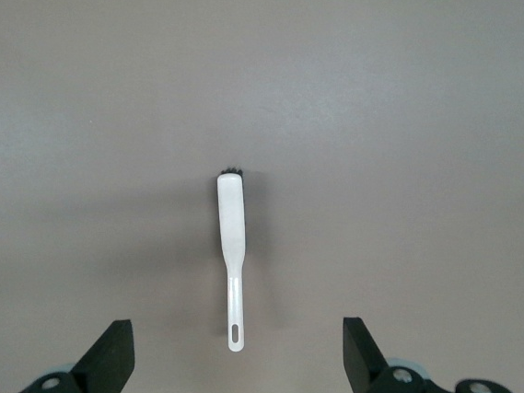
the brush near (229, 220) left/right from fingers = Left by 3.6 cm
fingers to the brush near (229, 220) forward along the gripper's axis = 40.1 cm
